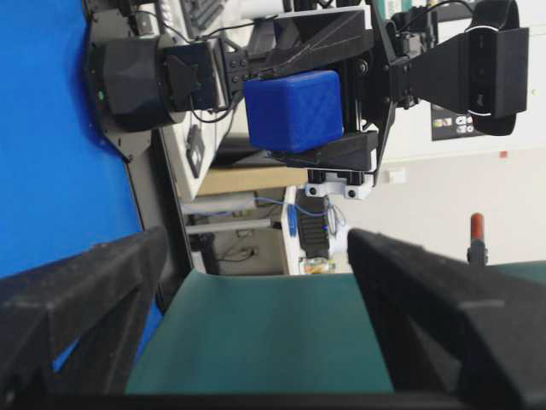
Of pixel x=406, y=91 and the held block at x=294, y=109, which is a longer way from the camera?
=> pixel x=406, y=91
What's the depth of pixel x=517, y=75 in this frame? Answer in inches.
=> 14.1 in
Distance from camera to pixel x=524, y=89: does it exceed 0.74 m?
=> no
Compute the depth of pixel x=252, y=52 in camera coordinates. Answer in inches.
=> 30.4 in
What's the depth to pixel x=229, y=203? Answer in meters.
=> 2.351 m
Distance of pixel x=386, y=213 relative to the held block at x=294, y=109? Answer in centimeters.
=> 333.6 cm
